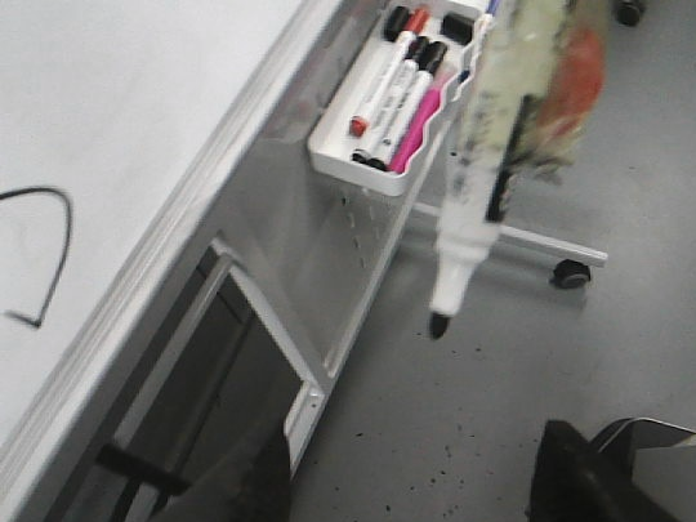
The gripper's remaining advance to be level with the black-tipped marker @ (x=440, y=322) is 0.04 metres.
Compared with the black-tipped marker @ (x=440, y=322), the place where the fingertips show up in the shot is lower.
